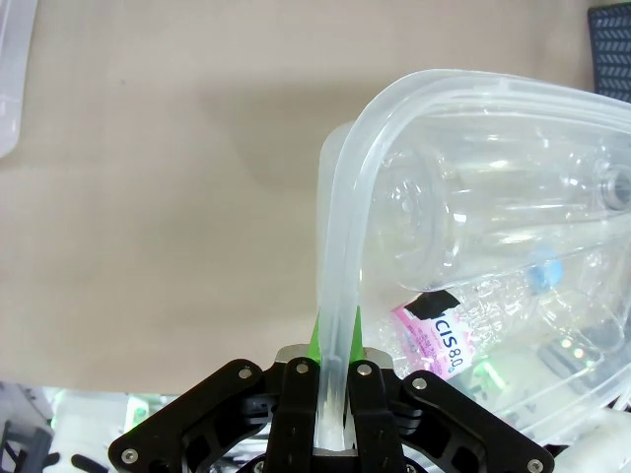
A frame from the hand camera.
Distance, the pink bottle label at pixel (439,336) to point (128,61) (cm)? 31.8
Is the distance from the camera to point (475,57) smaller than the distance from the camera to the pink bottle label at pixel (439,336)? No
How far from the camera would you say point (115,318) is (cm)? 32.7
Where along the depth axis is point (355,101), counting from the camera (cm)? 30.8
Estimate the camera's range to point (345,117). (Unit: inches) 12.3
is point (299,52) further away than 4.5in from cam Yes
